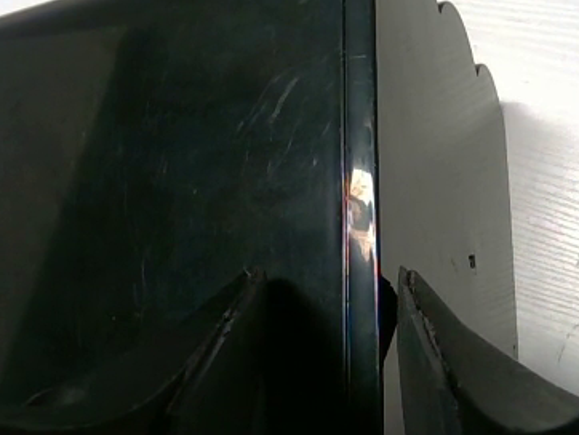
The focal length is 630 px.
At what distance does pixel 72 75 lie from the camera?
0.628 ft

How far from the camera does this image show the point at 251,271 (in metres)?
0.145

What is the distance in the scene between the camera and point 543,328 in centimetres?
28.6

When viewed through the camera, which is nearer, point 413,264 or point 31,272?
point 413,264

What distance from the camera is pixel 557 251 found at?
28.9 cm

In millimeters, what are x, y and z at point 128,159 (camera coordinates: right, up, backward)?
(-43, 16, -174)

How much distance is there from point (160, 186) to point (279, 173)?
36mm

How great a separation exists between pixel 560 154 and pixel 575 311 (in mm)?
77

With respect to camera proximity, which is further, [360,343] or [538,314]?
[538,314]

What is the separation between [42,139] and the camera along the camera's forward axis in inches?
7.62

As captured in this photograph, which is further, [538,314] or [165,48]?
[538,314]

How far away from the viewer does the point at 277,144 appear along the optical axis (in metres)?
0.150

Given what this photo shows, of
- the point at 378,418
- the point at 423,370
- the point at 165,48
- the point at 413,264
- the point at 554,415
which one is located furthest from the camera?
the point at 165,48

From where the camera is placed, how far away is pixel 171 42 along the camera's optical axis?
174 millimetres

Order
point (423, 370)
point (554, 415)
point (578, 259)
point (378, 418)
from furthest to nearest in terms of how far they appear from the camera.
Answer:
point (578, 259) → point (378, 418) → point (423, 370) → point (554, 415)

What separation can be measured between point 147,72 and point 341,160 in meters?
0.067

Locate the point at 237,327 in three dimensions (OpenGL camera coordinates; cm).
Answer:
(-0.9, -1.9, -11.2)

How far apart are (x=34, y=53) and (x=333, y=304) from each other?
0.130 metres

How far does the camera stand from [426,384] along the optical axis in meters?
0.089

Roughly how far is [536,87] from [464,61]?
0.103 meters

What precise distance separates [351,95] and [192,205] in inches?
1.93

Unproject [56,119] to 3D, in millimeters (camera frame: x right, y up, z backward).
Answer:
(-68, 29, -192)

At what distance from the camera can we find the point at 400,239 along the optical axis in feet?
0.474
